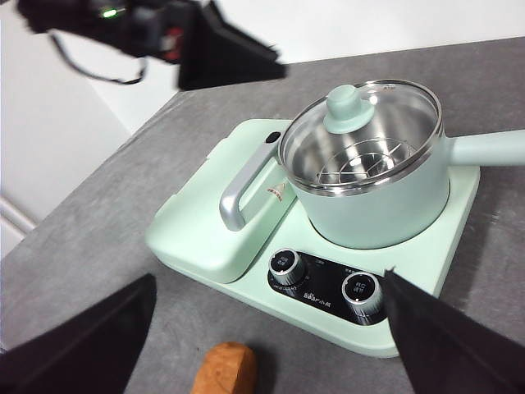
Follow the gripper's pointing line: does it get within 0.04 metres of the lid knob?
No.
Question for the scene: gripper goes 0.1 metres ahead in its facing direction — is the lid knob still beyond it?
Yes.
